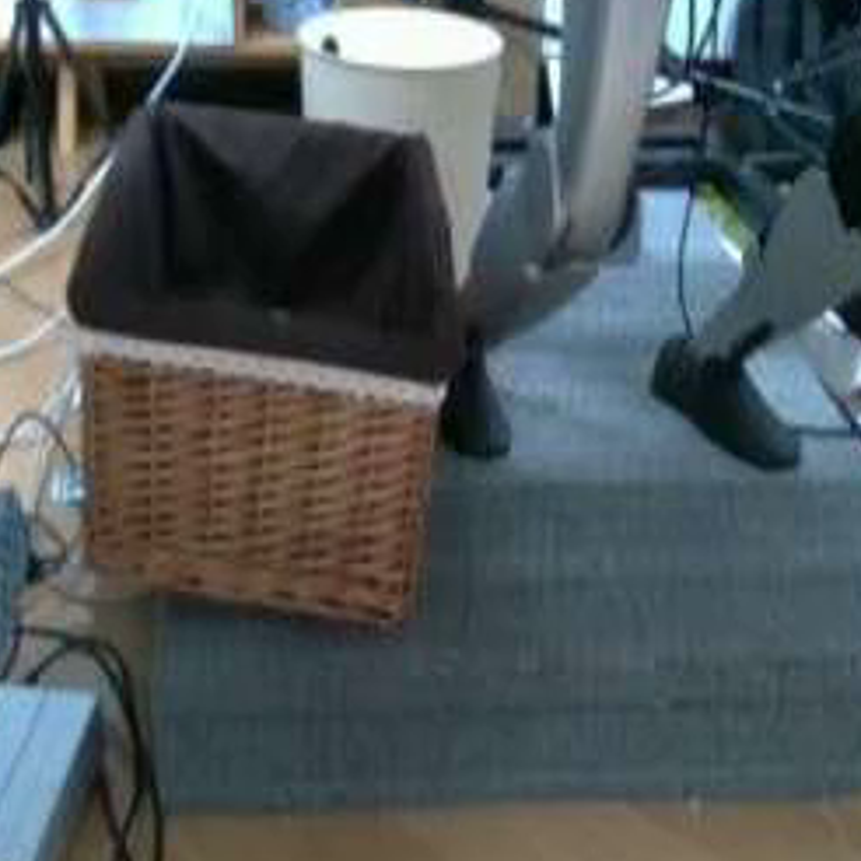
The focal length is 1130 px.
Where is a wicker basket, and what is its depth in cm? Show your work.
Position in the image: (257, 481)
Edges: (89, 457), (425, 505)
Size in the image = √((425 - 89)² + (505 - 457)²) = 339 px
Physical size ≈ 28.4 cm
Distance = focal length · physical size / size in the image = 1130 · 28.4 / 339 = 94.7 cm
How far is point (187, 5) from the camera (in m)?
2.161
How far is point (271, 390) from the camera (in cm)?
91.7
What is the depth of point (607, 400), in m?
1.331
